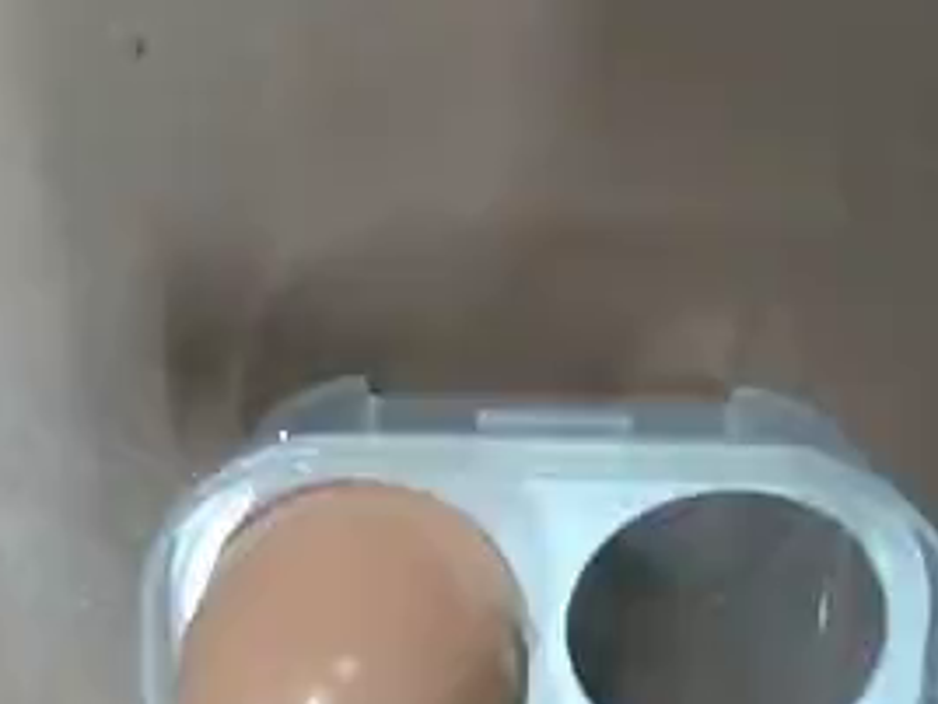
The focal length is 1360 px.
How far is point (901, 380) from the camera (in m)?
0.194
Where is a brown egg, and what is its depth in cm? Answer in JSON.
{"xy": [355, 670], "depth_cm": 14.5}
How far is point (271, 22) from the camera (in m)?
0.187
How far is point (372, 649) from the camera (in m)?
0.146
